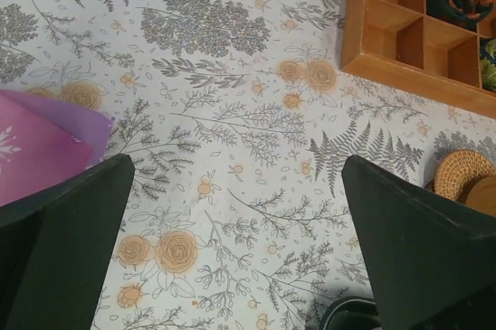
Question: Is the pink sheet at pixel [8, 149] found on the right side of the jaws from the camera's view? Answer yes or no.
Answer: No

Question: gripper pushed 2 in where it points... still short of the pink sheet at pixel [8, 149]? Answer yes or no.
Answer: Yes

